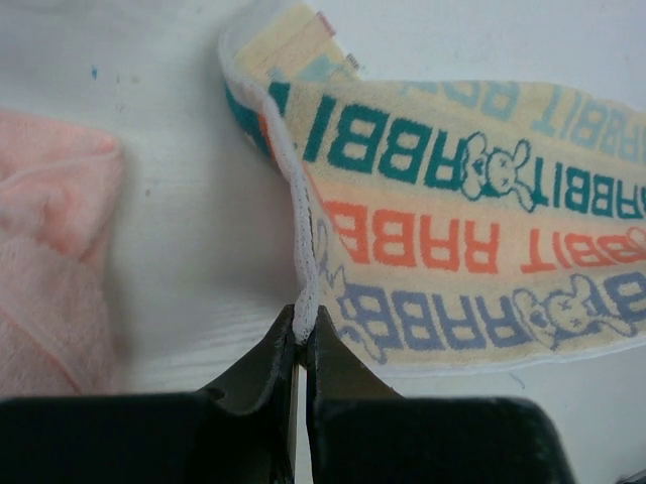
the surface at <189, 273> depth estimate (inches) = 8.4
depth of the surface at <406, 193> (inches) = 9.6
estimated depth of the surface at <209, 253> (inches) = 8.5
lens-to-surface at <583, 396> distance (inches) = 14.5
